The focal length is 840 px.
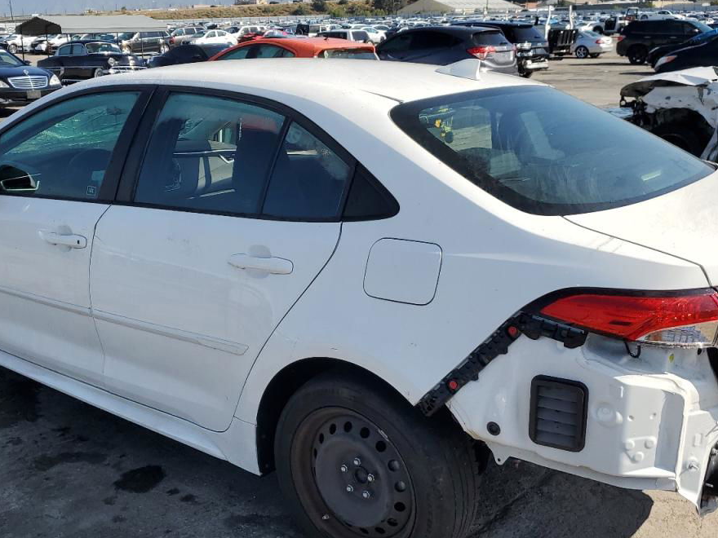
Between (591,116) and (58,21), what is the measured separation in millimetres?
51778

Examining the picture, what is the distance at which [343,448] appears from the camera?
9.18 ft

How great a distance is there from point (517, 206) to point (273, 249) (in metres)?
0.83

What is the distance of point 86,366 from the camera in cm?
361

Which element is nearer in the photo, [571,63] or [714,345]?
[714,345]

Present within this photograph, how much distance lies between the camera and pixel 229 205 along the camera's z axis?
3065 millimetres

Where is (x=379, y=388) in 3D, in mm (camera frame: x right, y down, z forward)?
(65, 378, 2653)

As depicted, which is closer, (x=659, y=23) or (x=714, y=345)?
(x=714, y=345)

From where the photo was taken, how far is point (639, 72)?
26.3 m

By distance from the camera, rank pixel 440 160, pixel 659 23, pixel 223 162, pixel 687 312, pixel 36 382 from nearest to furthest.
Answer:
pixel 687 312
pixel 440 160
pixel 223 162
pixel 36 382
pixel 659 23

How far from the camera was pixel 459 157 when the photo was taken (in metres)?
2.73

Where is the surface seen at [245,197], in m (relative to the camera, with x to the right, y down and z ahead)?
(-0.41, -0.26, 3.03)

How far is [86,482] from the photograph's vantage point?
3.58 m

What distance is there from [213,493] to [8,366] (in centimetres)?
133

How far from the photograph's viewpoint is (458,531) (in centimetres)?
268

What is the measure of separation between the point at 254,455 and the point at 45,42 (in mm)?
50365

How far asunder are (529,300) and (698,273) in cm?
44

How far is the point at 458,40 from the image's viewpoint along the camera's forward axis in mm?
18763

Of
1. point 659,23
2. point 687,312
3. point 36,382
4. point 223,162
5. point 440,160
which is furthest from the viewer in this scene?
point 659,23

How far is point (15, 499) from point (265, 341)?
1.44 metres

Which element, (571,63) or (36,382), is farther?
(571,63)

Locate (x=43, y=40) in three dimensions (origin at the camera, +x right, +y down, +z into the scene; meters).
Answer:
(-18.46, -13.38, 49.41)

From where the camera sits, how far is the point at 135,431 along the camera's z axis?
4.07 m
